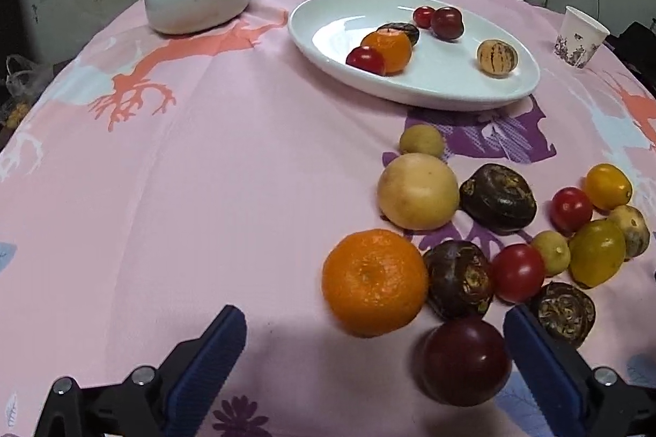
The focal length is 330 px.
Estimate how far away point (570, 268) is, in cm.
18.2
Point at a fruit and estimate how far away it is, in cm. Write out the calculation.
Location: (375, 274)
Endpoints: (324, 298), (424, 265)
Span in pixels = √((424 - 324)² + (298 - 265)²) = 105 px
Actual span ≈ 4.4 cm
Depth = focal length · actual span / span in pixels = 330 · 4.4 / 105 = 13.8 cm
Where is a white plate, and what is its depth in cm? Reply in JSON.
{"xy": [443, 75], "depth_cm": 28.8}
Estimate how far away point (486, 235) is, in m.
0.19
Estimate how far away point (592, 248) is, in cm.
16.5
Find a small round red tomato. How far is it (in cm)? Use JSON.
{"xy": [572, 209], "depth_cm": 18.7}
